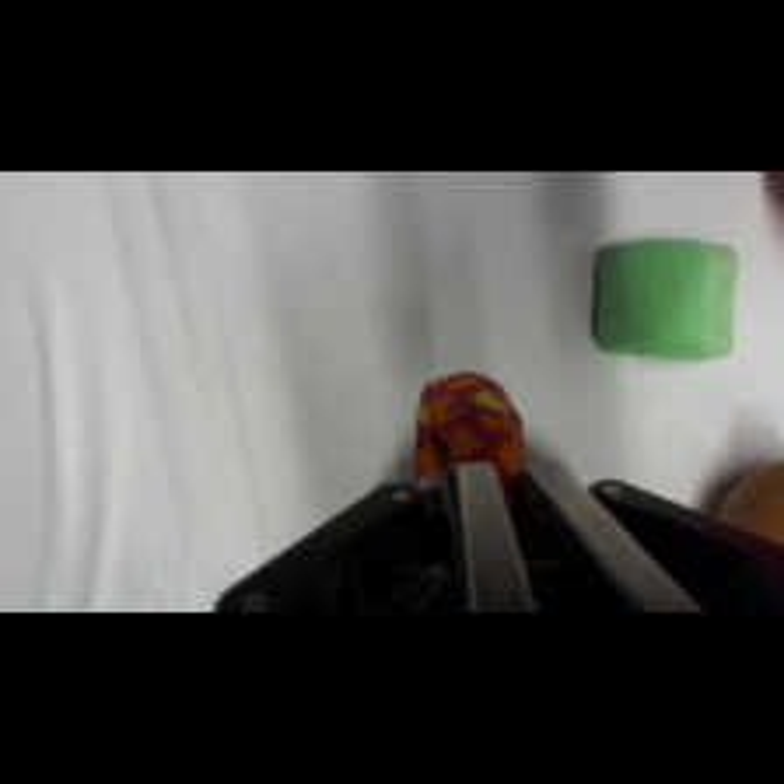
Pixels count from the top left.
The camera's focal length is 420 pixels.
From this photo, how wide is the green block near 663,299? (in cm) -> It measures about 10 centimetres.
